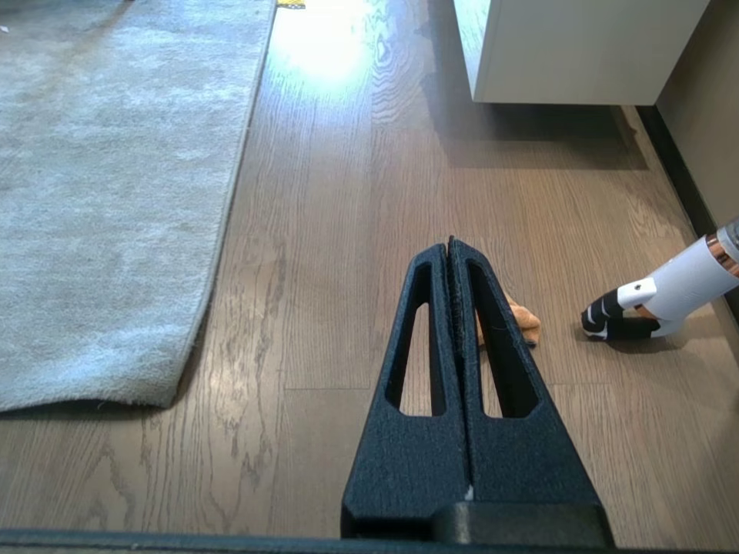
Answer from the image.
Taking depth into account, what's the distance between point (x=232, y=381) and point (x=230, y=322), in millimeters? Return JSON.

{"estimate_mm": 103}

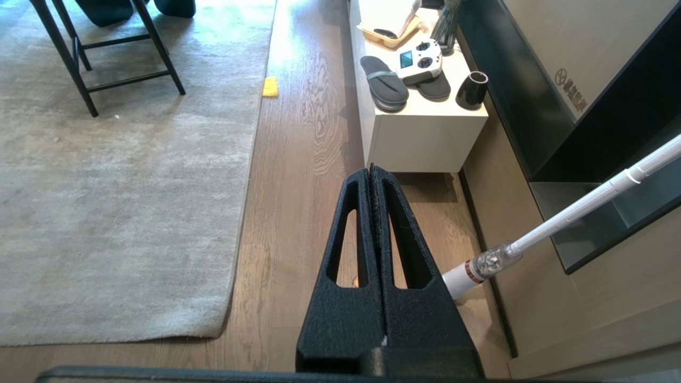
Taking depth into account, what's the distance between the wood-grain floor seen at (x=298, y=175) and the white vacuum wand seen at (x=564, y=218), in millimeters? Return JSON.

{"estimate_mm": 964}

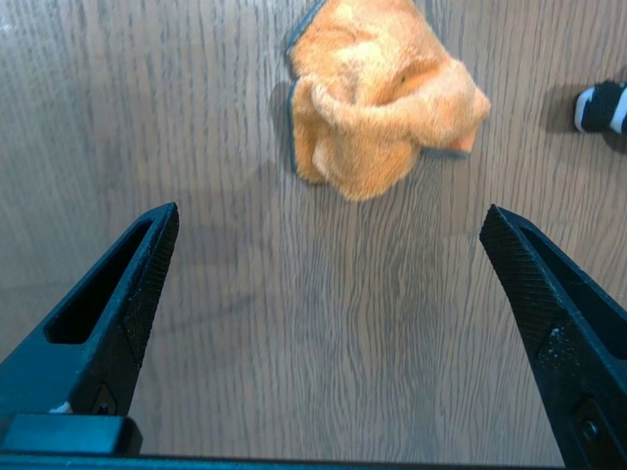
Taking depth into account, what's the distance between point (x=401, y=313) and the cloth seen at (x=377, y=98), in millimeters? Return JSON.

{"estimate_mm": 183}

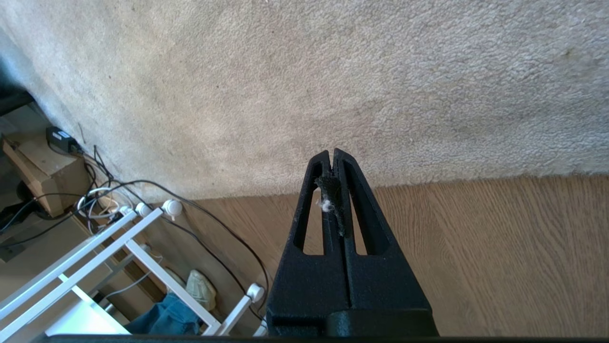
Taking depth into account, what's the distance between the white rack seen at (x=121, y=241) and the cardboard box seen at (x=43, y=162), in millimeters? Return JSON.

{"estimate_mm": 546}

